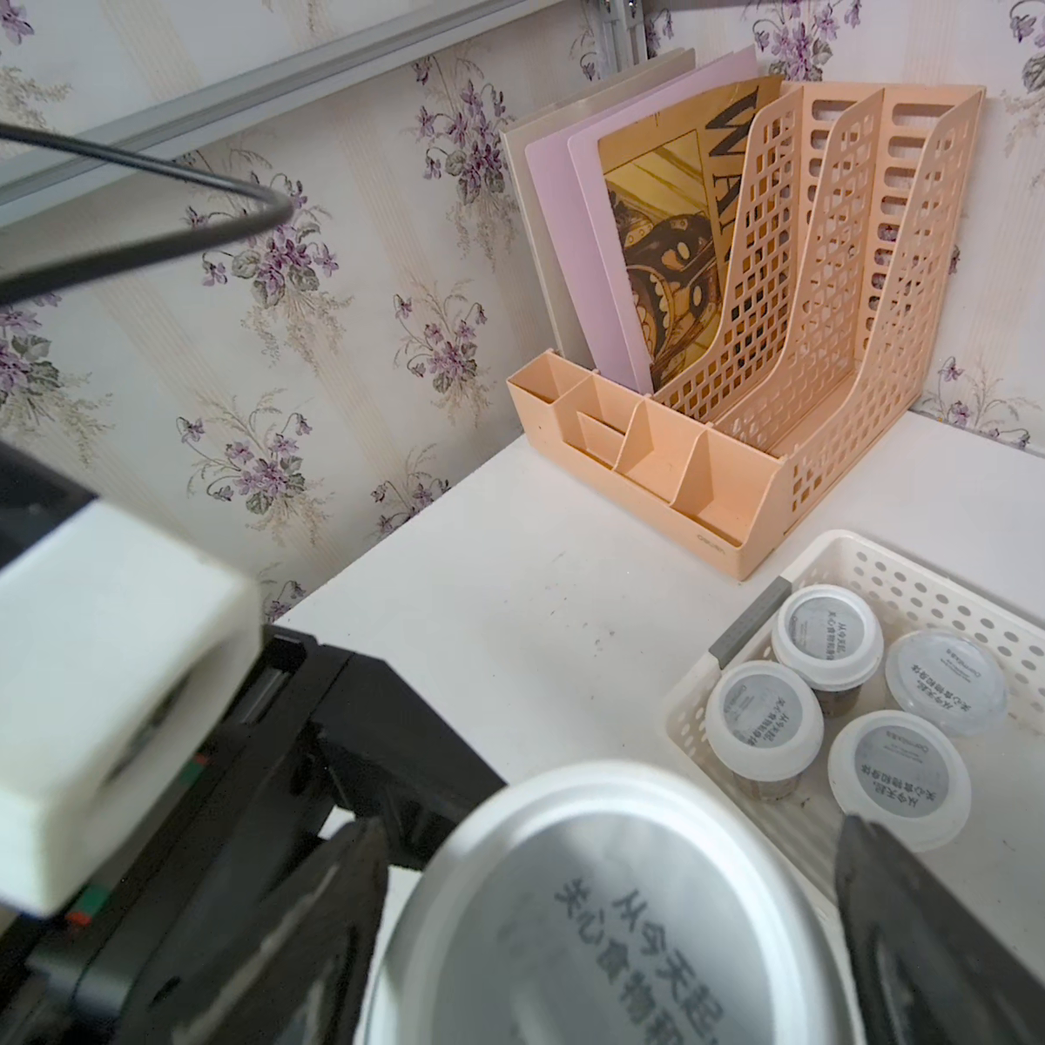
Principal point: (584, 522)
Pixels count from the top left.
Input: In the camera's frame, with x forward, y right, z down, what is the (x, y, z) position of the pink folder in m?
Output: (0.514, -0.033, -0.295)
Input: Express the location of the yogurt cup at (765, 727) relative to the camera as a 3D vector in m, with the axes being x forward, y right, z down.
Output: (0.368, 0.104, 0.122)
